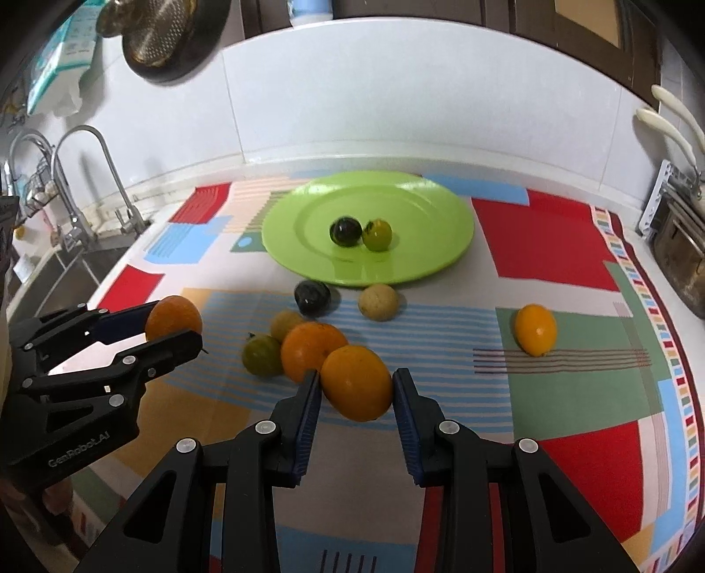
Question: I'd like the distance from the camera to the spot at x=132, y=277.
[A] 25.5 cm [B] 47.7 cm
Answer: A

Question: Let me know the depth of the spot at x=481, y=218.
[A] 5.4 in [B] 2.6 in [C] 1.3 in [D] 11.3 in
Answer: D

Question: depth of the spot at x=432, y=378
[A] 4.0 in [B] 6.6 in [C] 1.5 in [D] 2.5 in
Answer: B

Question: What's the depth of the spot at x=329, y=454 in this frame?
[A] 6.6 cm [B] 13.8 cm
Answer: B

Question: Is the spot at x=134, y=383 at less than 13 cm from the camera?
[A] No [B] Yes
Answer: B

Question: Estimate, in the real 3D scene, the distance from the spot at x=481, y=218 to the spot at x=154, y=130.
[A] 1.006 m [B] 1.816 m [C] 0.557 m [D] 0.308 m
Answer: C

